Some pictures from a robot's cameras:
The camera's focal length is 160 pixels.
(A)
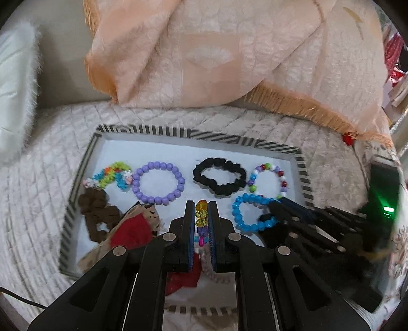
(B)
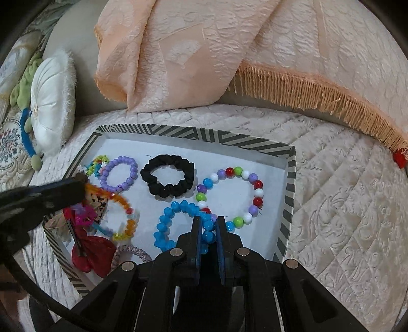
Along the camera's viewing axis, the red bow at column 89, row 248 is 13.8 cm out.
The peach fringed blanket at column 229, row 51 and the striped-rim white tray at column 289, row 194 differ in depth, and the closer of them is the striped-rim white tray.
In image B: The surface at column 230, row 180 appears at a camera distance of 16.8 cm.
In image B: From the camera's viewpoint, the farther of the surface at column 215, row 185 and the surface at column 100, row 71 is the surface at column 100, row 71.
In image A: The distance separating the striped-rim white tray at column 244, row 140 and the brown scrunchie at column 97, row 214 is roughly 22.4 cm.
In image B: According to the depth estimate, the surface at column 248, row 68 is 16.7 cm from the camera.
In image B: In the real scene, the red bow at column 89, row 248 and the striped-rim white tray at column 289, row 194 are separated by 22.1 cm, point to point.
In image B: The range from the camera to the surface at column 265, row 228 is 13.5 cm.
